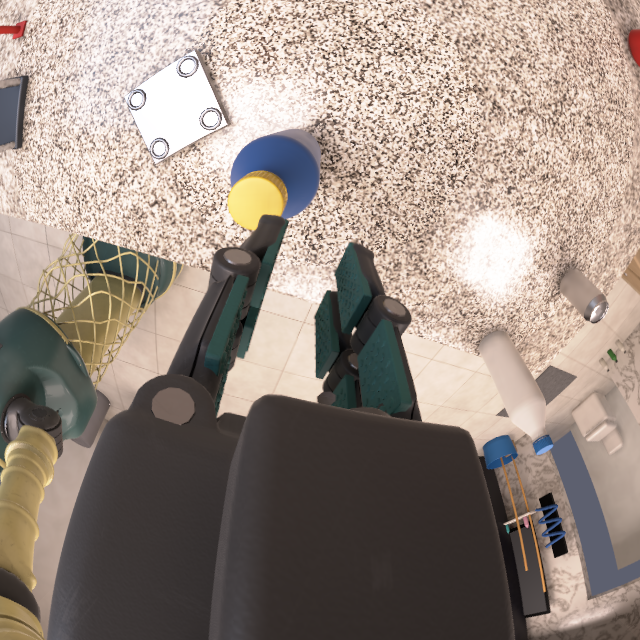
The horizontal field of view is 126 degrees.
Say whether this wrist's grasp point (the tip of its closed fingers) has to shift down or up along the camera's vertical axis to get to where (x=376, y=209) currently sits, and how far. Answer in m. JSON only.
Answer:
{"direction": "up", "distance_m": 0.152}

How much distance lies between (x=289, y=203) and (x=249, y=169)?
3.8 cm

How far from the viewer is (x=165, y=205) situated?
0.398 metres

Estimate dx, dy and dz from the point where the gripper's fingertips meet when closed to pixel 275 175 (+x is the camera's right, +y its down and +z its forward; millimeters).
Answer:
(-18, -75, 27)

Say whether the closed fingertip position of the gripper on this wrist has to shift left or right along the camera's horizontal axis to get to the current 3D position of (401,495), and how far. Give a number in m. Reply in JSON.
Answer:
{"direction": "right", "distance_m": 0.017}

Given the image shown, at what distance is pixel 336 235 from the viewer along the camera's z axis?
0.438 m

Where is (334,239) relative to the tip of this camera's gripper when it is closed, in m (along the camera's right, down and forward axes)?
(0.032, -0.112, 0.308)

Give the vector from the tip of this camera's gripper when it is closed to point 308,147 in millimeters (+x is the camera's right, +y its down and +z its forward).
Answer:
(0, -127, 72)

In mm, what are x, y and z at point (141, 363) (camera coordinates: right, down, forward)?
(-1364, 332, 1921)

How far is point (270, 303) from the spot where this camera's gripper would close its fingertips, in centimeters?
146.0

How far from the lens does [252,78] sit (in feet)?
0.937

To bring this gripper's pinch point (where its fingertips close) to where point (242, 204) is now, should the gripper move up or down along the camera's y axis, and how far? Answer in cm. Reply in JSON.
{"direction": "up", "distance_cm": 5.4}

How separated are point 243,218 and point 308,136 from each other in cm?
19.5

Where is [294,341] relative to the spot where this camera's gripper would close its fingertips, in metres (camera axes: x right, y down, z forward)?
(-0.145, 0.143, 1.611)

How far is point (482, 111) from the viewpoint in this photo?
0.298 m

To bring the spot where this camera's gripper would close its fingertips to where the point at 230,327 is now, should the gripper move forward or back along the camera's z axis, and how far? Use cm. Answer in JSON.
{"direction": "back", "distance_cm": 6.8}

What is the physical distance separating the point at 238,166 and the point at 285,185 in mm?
46

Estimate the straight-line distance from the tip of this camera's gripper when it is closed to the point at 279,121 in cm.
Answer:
32.3

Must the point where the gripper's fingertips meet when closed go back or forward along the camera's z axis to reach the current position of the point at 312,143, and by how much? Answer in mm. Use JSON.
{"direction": "forward", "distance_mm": 124}

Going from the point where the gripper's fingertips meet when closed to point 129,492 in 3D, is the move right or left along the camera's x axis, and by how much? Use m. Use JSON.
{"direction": "left", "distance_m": 0.018}
